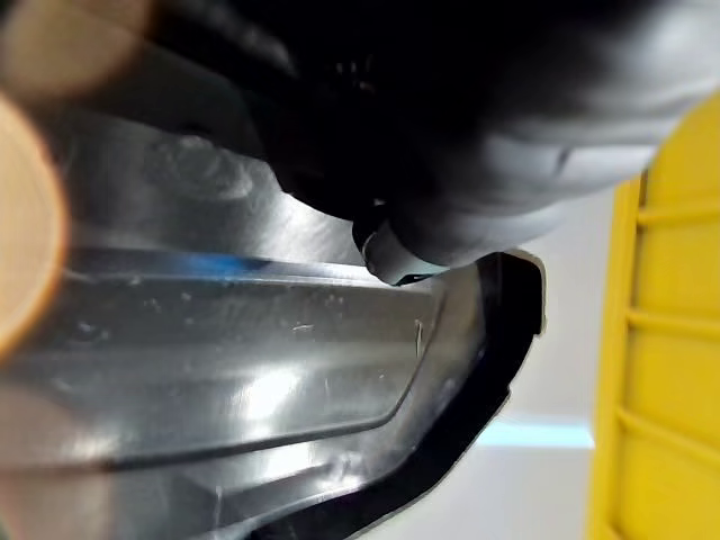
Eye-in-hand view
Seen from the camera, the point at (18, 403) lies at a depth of 3.8 in.
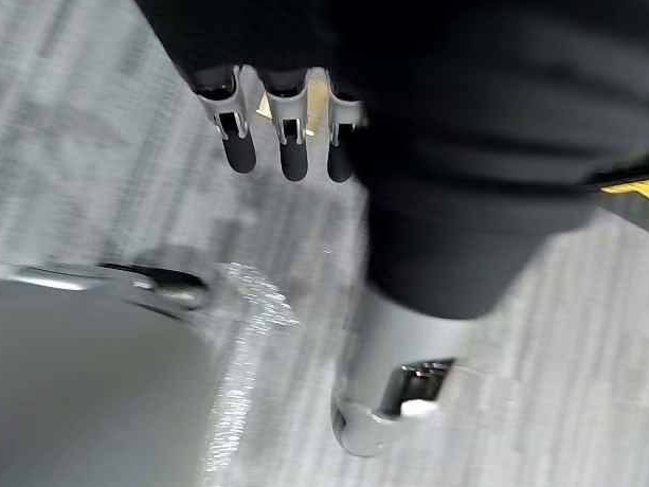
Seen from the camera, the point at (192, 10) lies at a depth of 2.8 in.
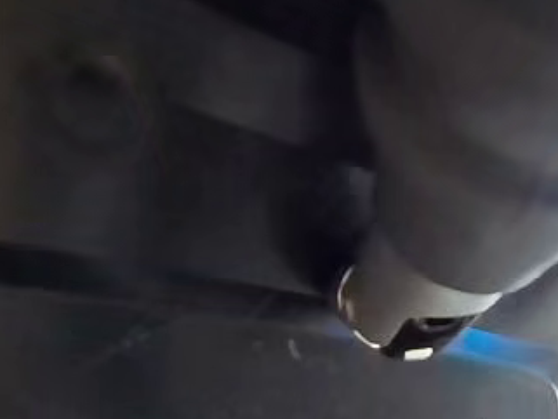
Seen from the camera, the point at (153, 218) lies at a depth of 4.4 in.
